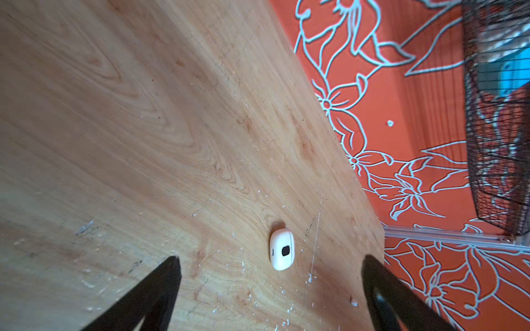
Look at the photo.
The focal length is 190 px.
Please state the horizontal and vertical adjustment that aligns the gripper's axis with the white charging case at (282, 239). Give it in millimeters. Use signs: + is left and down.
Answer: -22, 140
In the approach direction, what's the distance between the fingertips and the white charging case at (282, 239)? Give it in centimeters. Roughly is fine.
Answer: 14
